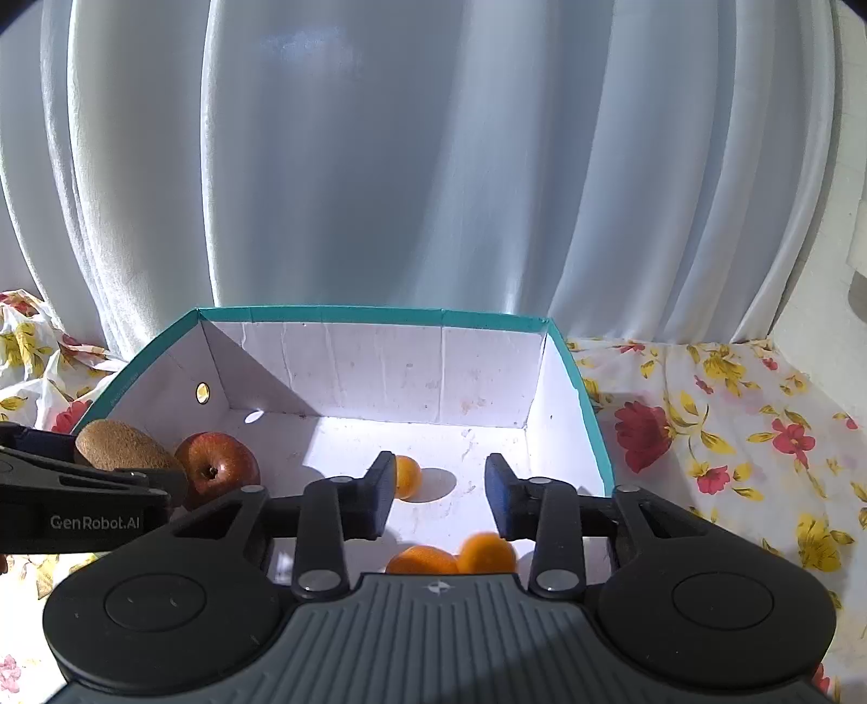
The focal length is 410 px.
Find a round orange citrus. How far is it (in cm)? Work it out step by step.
Position in the image: (407, 468)
Edge pixels: (408, 498), (409, 457)
Span in the image = √((409 − 408)² + (498 − 457)²) = 41 px
Actual span ≈ 2.8 cm
Depth = focal length × actual span ÷ span in the image = 410 × 2.8 ÷ 41 = 28.0 cm
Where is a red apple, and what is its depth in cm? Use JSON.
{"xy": [218, 463], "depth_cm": 23.0}
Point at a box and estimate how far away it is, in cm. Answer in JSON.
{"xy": [317, 387], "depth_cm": 32.7}
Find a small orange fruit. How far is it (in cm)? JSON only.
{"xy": [420, 558], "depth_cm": 20.0}
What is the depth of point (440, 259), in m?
0.378
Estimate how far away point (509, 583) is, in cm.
5.7
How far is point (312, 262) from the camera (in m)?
0.357
